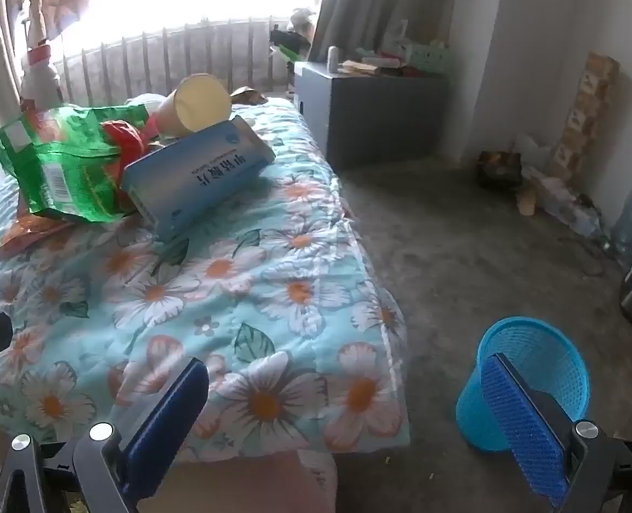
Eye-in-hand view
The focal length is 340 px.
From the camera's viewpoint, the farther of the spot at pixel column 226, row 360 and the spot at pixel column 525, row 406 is the spot at pixel column 226, row 360.
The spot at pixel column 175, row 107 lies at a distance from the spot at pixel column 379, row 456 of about sixty-eight centimetres.
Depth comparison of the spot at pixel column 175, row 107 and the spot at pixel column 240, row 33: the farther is the spot at pixel column 240, row 33.
